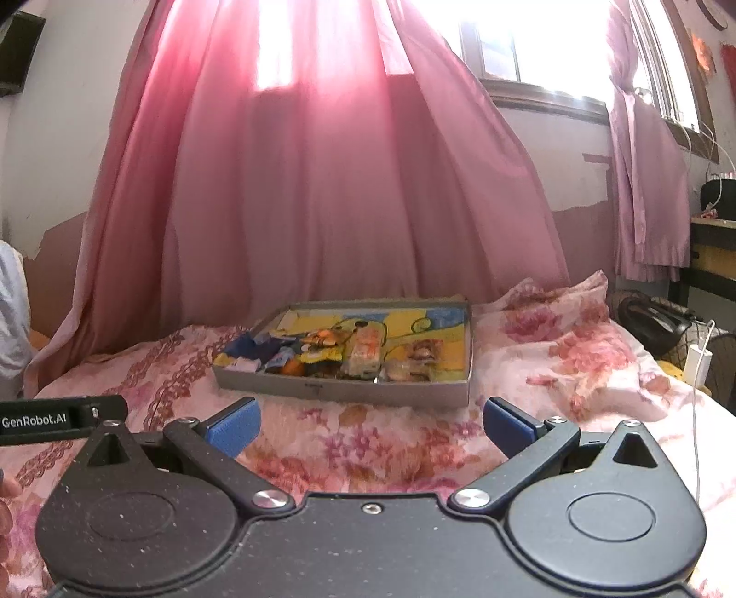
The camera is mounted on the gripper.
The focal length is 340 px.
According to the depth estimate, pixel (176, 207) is 59.0 cm from the camera.
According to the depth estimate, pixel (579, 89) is 63.4 cm from the camera.
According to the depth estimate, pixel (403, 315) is 59.9 cm from the camera.
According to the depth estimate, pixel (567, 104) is 62.5 cm from the camera.
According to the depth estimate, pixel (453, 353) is 46.8 cm from the camera.
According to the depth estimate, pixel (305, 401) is 41.1 cm from the camera.
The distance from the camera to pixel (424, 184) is 68.5 cm.
